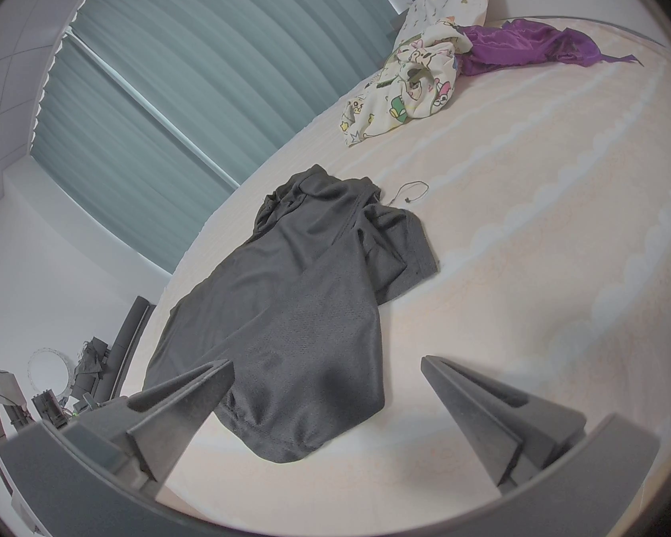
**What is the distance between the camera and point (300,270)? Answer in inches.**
approximately 8.2 inches

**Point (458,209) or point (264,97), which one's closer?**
point (458,209)

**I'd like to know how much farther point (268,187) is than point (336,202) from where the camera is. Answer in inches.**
approximately 14.4 inches

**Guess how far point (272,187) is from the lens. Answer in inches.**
approximately 21.4 inches

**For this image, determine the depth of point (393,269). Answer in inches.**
approximately 5.6 inches

